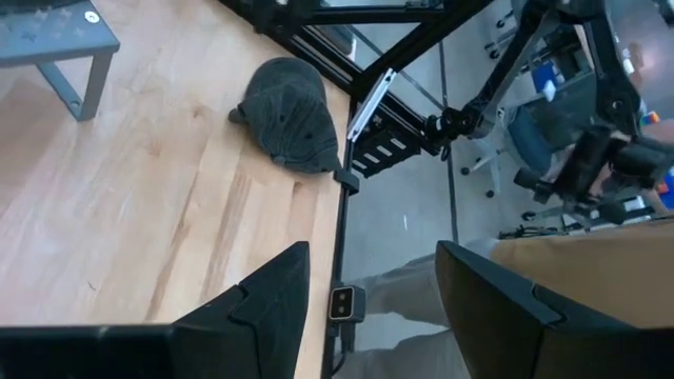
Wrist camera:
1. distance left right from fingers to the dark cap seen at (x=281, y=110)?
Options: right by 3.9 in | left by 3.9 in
left by 3.9 in
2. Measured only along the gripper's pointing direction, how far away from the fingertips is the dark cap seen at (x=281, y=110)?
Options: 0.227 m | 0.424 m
0.424 m
